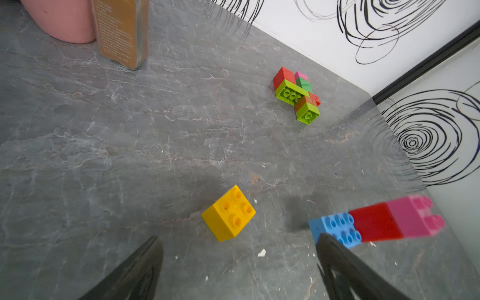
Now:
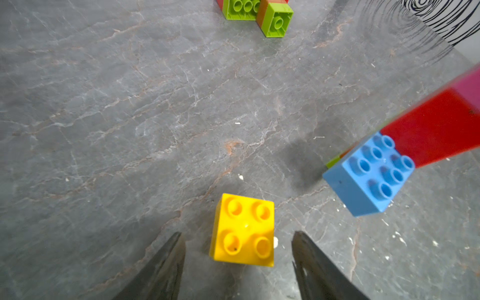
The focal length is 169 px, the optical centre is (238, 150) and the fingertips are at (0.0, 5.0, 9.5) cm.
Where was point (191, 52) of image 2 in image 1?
[249, 109]
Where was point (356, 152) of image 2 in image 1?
[331, 215]
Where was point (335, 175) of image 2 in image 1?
[315, 223]
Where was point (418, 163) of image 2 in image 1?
[363, 239]
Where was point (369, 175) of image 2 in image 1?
[334, 231]
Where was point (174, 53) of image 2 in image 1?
[239, 105]
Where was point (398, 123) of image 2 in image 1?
[359, 212]
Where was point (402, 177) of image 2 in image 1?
[352, 241]
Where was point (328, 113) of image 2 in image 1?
[322, 189]
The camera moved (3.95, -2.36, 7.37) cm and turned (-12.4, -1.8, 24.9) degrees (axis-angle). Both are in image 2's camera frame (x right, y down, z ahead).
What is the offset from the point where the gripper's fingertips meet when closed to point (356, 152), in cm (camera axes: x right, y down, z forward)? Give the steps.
In image 1: (331, 215)
Lens distortion: small, but non-square pixels can throw off triangulation
Depth by eye ≈ 10.9 cm
Right of the camera = (x − centre x) × depth ÷ focal length = (356 − 238) × 10.9 ÷ 169 = 7.6 cm
Down from the camera = (y − centre y) × depth ÷ focal length = (152 − 150) × 10.9 ÷ 169 = 0.1 cm
From the fingertips = (right, down, depth) − fingertips = (7.6, 0.1, 10.9) − (0.0, 5.0, 9.5) = (7.6, -4.9, 1.4) cm
Would closing now pinch that exact spot? no
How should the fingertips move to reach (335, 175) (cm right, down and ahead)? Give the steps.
In image 1: (315, 223)
Lens distortion: small, but non-square pixels can throw off triangulation
Depth by eye ≈ 10.9 cm
Right of the camera = (x − centre x) × depth ÷ focal length = (335 − 238) × 10.9 ÷ 169 = 6.3 cm
Down from the camera = (y − centre y) × depth ÷ focal length = (175 − 150) × 10.9 ÷ 169 = 1.6 cm
From the fingertips = (right, down, depth) − fingertips = (6.3, 1.6, 10.9) − (0.0, 5.0, 9.5) = (6.3, -3.4, 1.4) cm
Would closing now pinch that exact spot? no
